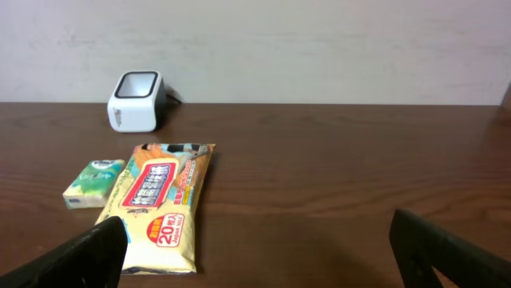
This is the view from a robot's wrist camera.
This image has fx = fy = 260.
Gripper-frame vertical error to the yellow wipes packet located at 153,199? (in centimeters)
The up/down move of the end effector in its own frame that lines it up with the yellow wipes packet located at 153,199 is 10.4cm down.

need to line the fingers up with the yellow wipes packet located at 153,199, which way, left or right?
The yellow wipes packet located at 153,199 lies to the gripper's left.

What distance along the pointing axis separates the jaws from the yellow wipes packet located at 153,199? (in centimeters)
The remaining forward travel before the fingers are even with the yellow wipes packet located at 153,199 is 16.1cm.

